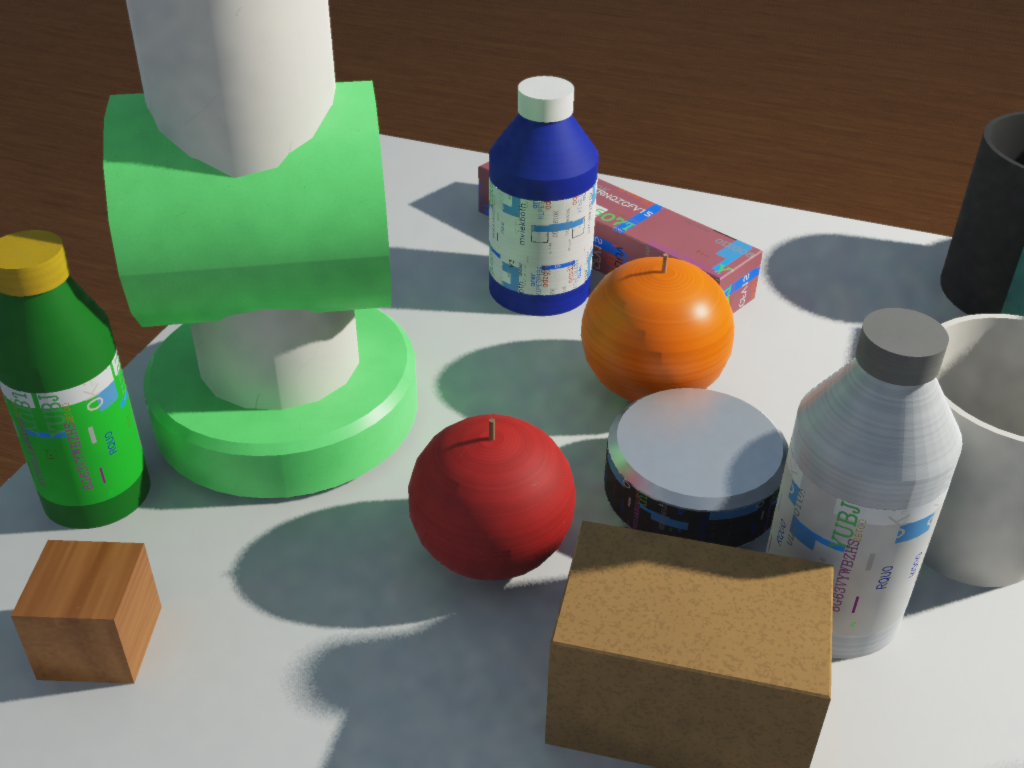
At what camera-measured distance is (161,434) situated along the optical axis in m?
0.542

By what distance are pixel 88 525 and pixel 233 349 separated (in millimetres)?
107

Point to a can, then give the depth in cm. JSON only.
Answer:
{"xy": [695, 466], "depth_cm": 51.0}

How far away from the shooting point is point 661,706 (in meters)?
0.405

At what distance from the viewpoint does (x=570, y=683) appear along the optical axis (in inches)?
16.12

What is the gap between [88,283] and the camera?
200.3 centimetres

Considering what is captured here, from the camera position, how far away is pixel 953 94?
2.679 metres

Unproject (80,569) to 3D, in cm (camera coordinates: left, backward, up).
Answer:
(17.3, -45.1, -7.4)

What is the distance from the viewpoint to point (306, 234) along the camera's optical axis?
47.1 cm

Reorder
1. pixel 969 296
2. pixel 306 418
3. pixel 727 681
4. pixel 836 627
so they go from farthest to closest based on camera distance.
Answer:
pixel 969 296 > pixel 306 418 > pixel 836 627 > pixel 727 681

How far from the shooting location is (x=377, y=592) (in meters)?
0.496

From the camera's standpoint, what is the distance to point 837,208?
7.370ft

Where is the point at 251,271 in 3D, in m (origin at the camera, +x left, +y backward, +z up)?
(0.110, -0.476, 0.048)

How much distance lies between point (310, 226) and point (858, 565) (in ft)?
0.851

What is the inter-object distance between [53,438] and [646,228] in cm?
35.6

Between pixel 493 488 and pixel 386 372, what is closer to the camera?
pixel 493 488

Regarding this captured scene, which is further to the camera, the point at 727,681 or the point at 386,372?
the point at 386,372

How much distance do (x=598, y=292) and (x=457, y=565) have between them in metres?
0.172

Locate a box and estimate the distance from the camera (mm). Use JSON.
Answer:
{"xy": [689, 653], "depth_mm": 395}
